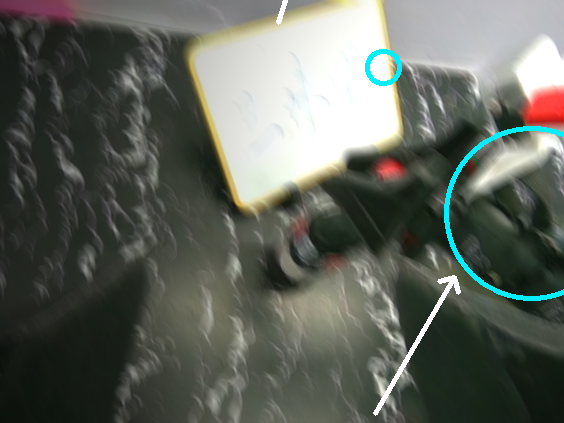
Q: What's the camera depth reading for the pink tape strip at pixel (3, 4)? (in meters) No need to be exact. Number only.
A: 0.56
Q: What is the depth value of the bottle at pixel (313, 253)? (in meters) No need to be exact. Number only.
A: 0.40
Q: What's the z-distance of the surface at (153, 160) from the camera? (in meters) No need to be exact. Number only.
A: 0.55
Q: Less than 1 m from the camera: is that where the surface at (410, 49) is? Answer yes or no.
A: Yes.
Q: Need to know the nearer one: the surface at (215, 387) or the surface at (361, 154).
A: surface at (361, 154)
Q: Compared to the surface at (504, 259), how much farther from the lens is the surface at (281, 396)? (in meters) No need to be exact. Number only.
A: 0.25
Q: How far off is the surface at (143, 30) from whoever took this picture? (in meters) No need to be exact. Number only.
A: 0.61
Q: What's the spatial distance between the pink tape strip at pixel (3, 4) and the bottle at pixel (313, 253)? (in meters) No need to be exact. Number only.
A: 0.55
